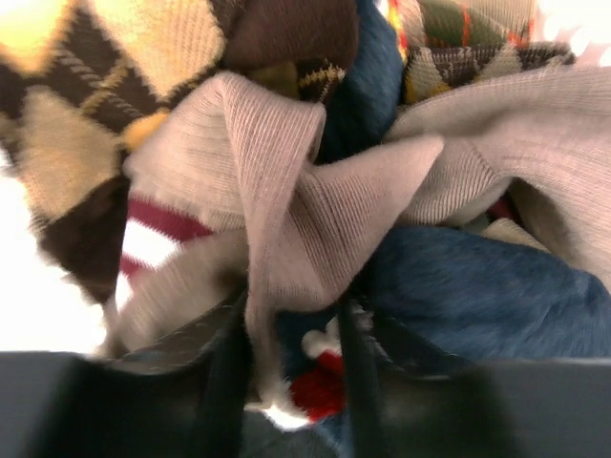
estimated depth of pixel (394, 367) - 6.6 centimetres.
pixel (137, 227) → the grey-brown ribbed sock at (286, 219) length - 6.0 centimetres.
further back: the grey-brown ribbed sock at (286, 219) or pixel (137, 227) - Pixel (137, 227).
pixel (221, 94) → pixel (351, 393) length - 8.9 centimetres.
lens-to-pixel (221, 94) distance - 9.5 centimetres.
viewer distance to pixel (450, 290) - 9.9 centimetres.
